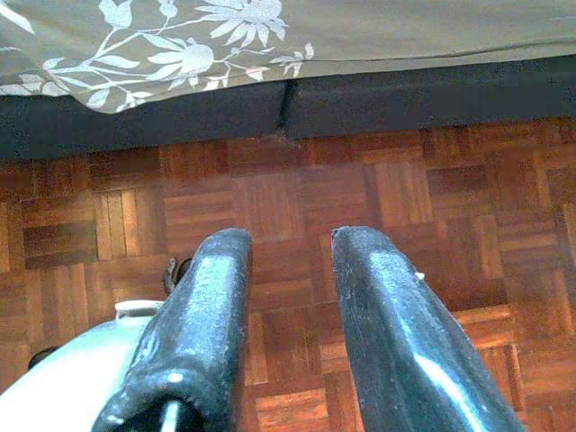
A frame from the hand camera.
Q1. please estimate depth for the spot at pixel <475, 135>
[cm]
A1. 85.4 centimetres

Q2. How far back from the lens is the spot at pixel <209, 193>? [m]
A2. 0.762 metres

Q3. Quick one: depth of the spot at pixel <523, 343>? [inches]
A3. 32.9 inches

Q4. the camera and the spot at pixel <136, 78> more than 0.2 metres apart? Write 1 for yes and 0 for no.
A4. 1

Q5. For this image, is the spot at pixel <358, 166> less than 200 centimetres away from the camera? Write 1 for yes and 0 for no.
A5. 1

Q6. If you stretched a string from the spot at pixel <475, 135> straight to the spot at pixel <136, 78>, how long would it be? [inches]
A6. 30.2 inches

